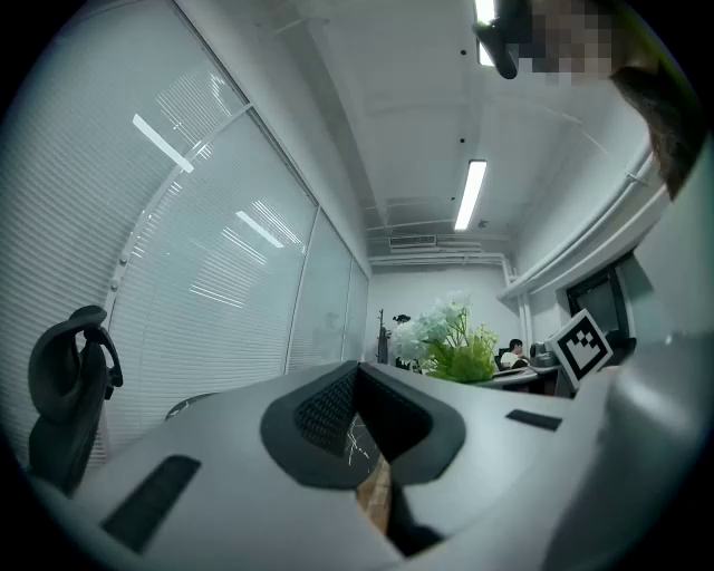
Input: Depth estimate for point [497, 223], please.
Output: 101.4 in
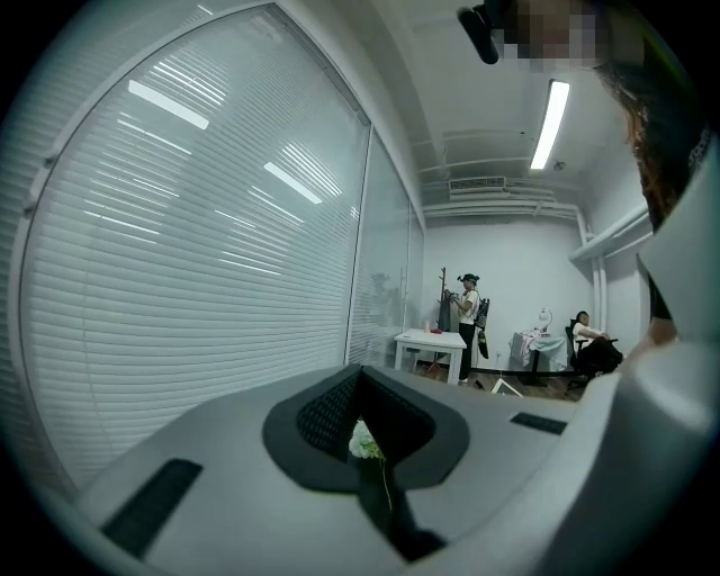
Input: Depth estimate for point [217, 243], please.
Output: 13.6 in
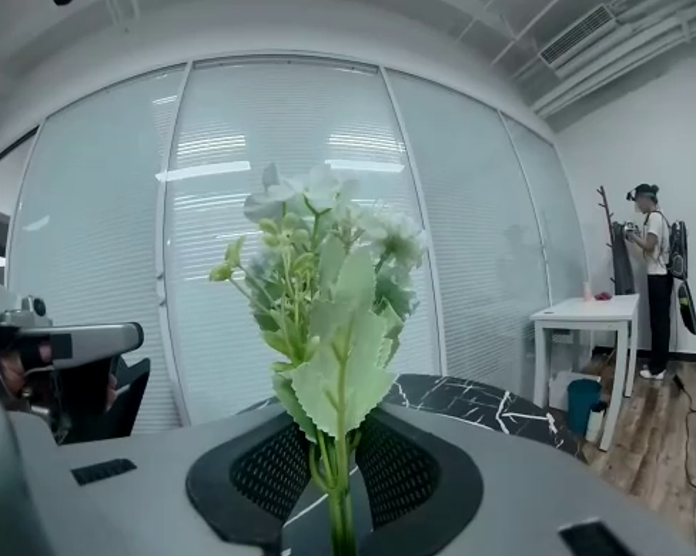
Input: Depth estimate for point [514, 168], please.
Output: 48.6 in
